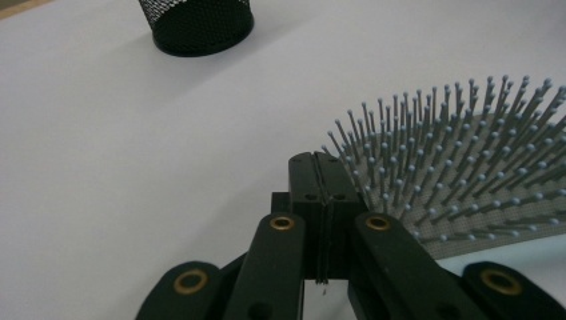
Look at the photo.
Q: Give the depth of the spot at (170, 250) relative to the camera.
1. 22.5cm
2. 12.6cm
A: 2.
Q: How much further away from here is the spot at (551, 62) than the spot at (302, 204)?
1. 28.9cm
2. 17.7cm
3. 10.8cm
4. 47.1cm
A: 3.
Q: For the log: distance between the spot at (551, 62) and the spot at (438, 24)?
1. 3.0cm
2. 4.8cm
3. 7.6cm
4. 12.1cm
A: 3.
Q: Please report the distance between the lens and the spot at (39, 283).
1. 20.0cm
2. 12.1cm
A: 2.
